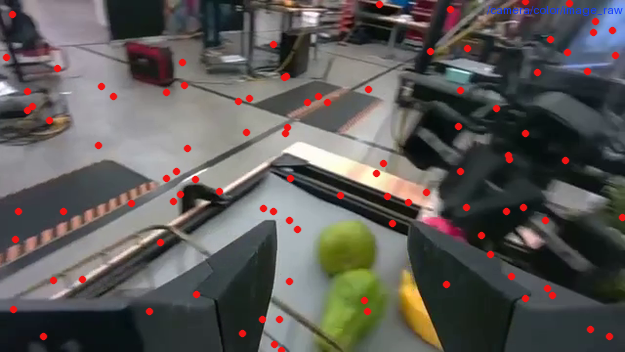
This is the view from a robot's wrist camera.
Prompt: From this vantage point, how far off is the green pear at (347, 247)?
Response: ~1.3 feet.

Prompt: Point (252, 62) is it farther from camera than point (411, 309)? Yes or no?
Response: Yes.

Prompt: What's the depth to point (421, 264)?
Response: ~0.3 feet.

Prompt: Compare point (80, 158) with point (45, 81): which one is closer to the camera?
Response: Point (80, 158).

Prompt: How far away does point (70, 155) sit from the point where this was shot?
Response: ~6.7 feet.

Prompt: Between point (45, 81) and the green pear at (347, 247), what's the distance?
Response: ~11.0 feet.

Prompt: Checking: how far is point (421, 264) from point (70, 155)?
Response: ~8.3 feet.

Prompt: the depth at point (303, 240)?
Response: ~1.5 feet.

